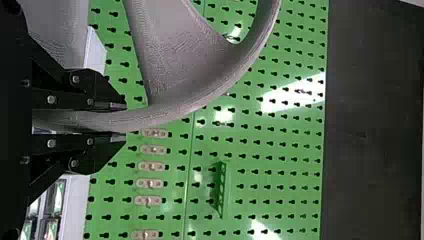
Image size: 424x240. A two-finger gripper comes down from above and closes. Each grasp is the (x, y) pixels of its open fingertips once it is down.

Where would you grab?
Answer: [[213, 188], [232, 187]]

